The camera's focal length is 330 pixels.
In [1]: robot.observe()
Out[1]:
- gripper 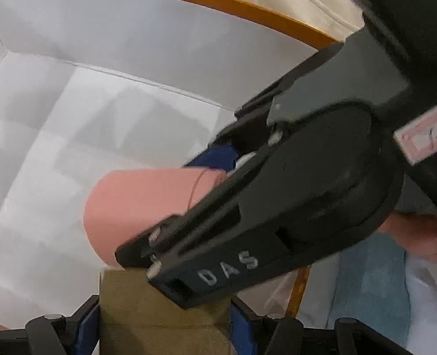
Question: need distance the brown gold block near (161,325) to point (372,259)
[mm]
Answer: 183 mm

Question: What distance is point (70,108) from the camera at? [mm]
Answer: 243 mm

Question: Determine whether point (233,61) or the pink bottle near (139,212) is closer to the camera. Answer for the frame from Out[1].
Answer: the pink bottle near (139,212)

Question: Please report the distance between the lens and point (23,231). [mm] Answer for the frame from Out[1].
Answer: 202 mm

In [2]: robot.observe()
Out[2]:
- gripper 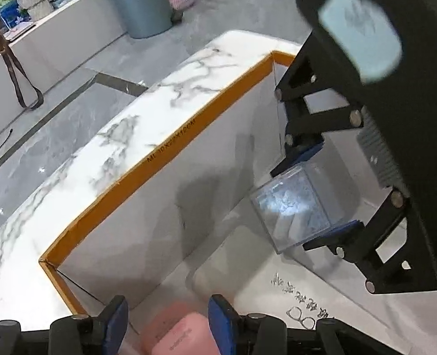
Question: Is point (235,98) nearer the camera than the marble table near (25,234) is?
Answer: yep

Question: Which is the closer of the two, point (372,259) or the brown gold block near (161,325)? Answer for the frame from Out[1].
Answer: the brown gold block near (161,325)

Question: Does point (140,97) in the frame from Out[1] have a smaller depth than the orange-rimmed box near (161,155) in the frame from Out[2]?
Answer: nope

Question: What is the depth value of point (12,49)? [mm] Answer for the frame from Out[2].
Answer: 1169 mm

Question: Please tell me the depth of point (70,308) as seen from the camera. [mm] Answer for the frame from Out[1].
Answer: 189 mm

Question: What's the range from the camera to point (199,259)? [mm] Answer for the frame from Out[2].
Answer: 244 mm

